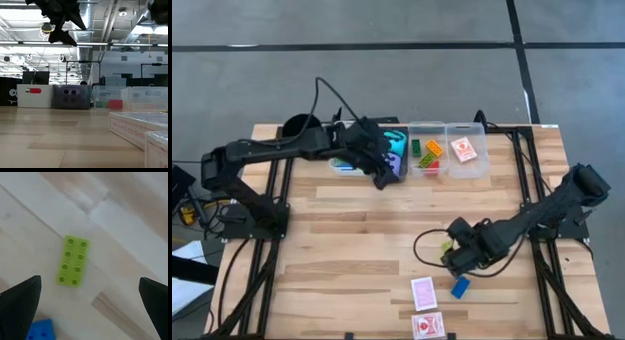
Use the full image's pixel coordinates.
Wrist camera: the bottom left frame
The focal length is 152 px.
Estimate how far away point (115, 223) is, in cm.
20.3
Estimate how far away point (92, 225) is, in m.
0.202
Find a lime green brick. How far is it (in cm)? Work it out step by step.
Location: (74, 260)
Edges: (67, 286), (78, 237)
Size in the image = sqrt((78 - 67)^2 + (286 - 237)^2) = 50 px
Real size: about 6.5 cm
Distance from the camera = focal length * real size / size in the image = 152 * 6.5 / 50 = 19.8 cm
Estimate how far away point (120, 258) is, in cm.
20.6
